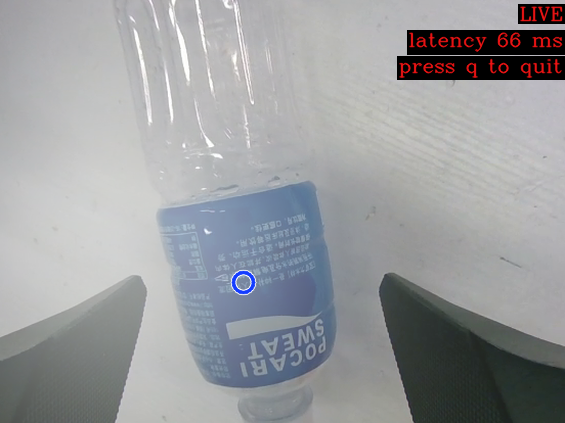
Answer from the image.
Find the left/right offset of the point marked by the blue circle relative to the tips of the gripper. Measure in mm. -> Left by 6 mm.
